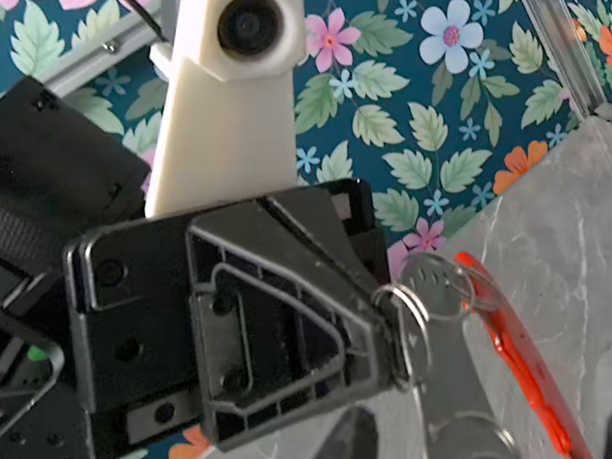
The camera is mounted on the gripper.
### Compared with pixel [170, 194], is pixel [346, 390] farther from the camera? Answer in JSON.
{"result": false}

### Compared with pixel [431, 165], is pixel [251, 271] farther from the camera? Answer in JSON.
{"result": false}

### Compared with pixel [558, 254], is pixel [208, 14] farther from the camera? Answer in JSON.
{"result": false}

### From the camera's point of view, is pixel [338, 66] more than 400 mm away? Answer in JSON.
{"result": true}

